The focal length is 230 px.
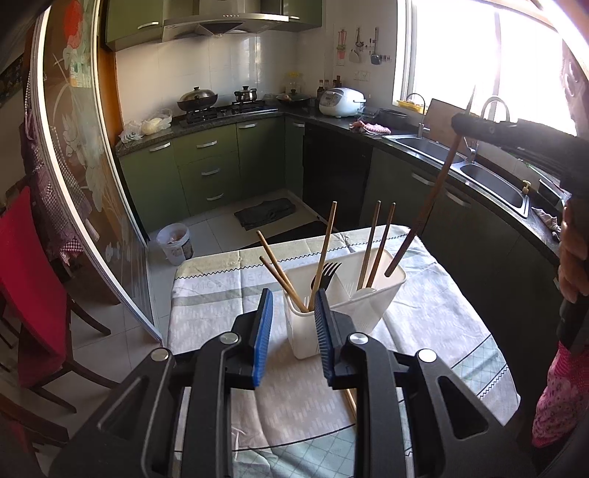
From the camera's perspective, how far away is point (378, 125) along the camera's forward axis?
3.631 feet

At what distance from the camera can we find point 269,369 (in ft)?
1.001

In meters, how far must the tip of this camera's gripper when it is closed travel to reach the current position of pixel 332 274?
0.157

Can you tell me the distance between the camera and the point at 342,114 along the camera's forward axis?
4.348 feet

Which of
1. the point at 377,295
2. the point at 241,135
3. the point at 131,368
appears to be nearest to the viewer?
the point at 377,295

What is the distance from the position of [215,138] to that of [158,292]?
1.099 meters

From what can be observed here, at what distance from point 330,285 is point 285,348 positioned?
5.46 inches

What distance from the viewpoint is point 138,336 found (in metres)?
0.977

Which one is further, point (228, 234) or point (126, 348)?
point (228, 234)

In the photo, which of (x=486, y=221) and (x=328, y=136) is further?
(x=328, y=136)

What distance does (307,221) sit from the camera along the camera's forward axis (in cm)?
176.8

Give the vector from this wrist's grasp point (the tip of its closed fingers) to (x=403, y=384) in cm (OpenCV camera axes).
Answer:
(4.2, 1.9, -6.6)

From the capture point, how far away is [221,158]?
5.039ft

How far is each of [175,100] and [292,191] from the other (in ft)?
4.384

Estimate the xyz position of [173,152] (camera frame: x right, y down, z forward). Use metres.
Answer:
(-0.805, -0.601, 1.307)

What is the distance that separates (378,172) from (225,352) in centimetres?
114.6

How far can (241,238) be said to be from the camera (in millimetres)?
1641

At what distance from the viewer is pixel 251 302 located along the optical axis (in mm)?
400

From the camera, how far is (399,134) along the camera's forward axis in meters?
1.109

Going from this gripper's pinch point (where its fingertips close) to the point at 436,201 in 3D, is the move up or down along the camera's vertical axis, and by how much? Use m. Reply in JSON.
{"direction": "up", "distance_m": 0.203}

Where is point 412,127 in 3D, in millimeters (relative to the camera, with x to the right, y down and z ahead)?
(792, -750, 1213)

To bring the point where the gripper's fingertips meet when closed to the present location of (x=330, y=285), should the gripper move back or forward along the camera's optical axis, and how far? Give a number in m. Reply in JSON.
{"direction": "forward", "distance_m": 0.154}

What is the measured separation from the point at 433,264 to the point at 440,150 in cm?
93.6

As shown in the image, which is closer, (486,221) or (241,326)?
(241,326)

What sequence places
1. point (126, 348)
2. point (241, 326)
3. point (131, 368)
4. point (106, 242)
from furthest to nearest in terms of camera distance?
1. point (126, 348)
2. point (131, 368)
3. point (106, 242)
4. point (241, 326)

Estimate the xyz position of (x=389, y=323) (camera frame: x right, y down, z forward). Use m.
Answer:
(0.173, 0.147, 0.360)

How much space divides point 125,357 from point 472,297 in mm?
1761
